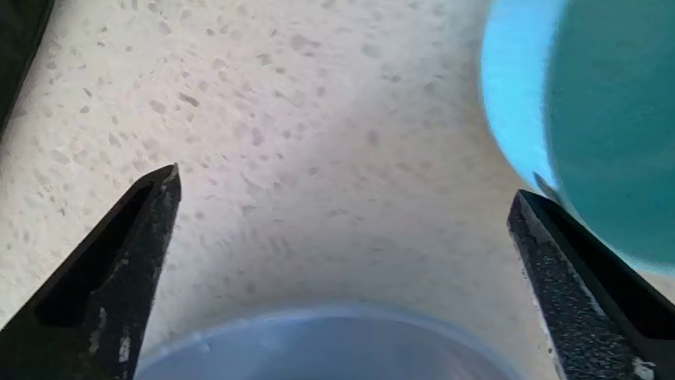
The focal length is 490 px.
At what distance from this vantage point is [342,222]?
17.0cm

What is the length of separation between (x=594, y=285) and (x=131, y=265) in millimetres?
83

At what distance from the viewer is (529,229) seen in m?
0.11

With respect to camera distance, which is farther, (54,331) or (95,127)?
(95,127)

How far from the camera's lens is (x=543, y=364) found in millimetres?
204

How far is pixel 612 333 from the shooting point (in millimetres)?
79

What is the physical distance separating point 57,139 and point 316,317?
0.10 m

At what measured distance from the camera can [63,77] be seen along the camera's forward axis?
0.14 meters

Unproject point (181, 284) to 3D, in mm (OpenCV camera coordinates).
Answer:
(-55, 34, 168)

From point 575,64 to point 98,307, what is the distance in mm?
161

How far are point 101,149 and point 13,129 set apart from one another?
2.7 centimetres

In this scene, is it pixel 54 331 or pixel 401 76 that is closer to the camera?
pixel 54 331

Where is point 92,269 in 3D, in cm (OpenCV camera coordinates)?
(-4.3, 1.4, 8.2)

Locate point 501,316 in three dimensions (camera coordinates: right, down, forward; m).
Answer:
(0.064, 0.050, 0.193)

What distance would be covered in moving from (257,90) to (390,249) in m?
0.07

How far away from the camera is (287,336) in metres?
0.15

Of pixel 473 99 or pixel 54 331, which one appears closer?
pixel 54 331

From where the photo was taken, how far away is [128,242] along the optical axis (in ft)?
0.29

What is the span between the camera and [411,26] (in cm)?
15.4

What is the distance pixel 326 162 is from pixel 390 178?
0.02 meters

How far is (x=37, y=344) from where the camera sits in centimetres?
6.6
